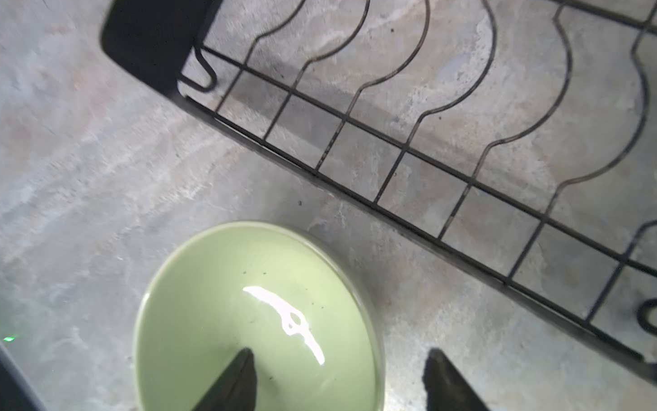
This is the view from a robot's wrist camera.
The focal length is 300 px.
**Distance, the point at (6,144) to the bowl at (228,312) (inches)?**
About 10.2in.

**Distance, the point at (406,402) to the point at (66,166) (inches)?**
About 11.6in.

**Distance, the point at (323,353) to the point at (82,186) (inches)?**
About 8.8in.

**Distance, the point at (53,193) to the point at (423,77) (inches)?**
About 11.5in.

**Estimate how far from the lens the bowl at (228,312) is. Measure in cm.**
About 17.1cm.

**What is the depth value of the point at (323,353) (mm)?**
About 167mm.

